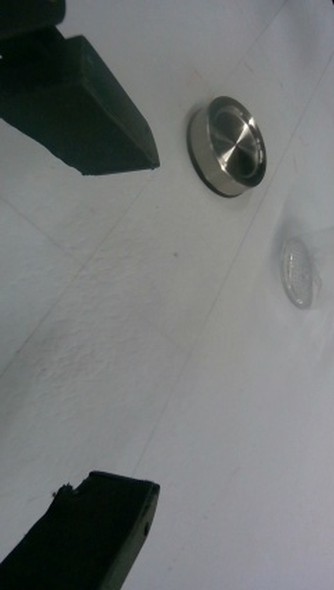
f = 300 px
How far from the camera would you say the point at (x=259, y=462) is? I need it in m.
0.241 m.

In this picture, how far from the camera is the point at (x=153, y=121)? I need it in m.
0.209 m.

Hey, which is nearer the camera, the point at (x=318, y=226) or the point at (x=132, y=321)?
The point at (x=132, y=321).

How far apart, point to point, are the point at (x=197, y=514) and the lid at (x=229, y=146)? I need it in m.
0.260 m.

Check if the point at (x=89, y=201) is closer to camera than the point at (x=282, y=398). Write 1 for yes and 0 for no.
1

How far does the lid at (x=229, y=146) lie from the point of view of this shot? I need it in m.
0.228 m.

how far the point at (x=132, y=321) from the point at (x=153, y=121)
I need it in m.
0.139 m.

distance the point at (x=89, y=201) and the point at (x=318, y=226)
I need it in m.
0.274 m.

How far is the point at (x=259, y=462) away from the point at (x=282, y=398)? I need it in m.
0.058 m.

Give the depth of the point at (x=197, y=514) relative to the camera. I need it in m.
0.199 m.

